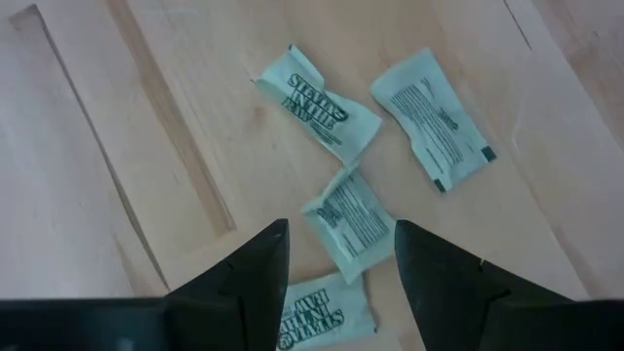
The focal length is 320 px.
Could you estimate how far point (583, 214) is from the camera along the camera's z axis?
144 millimetres

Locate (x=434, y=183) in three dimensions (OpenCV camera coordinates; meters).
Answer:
(0.056, 0.002, 0.148)

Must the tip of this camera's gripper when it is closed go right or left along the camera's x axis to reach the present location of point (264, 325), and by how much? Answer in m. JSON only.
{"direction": "left", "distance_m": 0.022}

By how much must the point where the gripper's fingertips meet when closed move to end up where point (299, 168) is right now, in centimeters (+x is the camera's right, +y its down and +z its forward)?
(-1.7, -2.4, 4.3)

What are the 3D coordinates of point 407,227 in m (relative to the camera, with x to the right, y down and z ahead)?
(0.029, 0.015, 0.099)

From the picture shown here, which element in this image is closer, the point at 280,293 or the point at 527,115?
the point at 280,293

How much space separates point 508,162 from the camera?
147mm

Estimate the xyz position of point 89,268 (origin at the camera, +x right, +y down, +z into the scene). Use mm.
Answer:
(-112, 45, 155)

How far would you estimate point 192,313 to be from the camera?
4.0 cm

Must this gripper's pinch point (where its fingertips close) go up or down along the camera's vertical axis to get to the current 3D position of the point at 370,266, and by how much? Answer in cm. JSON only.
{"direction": "down", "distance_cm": 2.2}

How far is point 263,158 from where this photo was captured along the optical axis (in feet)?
0.504

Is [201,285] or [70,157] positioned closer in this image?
[201,285]

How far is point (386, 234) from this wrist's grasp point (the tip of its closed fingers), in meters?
0.043

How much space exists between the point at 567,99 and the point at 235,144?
0.525ft

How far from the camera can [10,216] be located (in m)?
0.159

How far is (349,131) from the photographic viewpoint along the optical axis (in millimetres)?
148

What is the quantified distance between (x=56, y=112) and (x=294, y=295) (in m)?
0.153

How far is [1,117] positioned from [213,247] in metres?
0.131

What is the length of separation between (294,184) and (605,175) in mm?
145

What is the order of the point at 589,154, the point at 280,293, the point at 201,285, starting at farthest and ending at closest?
the point at 589,154, the point at 280,293, the point at 201,285

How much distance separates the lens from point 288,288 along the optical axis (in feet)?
0.477

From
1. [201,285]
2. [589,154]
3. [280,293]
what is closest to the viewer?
[201,285]

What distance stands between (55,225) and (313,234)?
5.14 inches

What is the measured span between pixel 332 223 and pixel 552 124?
0.113m

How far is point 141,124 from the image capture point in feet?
0.518

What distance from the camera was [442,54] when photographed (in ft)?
0.498

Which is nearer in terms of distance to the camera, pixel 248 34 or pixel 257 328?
pixel 257 328
